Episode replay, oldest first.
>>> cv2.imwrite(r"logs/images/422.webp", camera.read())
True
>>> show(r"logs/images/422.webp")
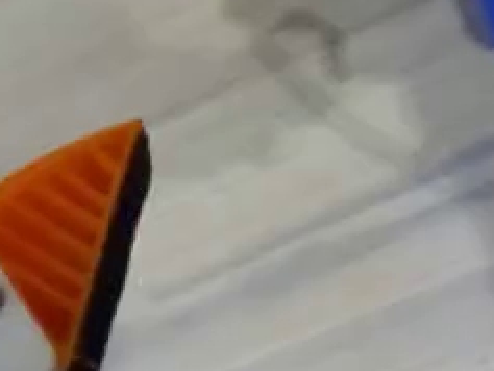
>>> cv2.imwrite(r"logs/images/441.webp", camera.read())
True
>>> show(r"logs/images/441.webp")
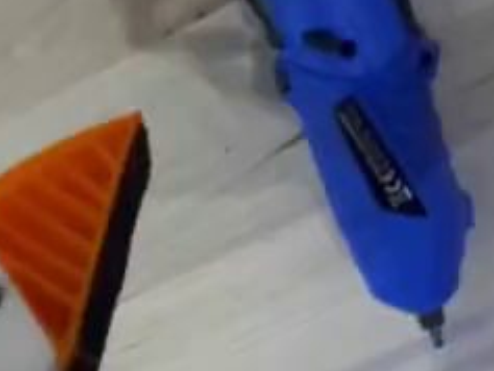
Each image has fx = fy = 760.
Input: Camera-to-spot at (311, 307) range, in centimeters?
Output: 33.6 centimeters
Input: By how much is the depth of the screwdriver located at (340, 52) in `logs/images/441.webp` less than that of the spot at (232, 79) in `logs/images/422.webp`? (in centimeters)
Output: 14.5 centimeters
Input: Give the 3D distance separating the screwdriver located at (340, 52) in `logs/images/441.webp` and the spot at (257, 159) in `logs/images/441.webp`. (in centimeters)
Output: 7.5 centimeters
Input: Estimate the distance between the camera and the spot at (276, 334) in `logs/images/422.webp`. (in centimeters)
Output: 44.1 centimeters
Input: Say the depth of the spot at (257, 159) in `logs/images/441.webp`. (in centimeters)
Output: 30.5 centimeters
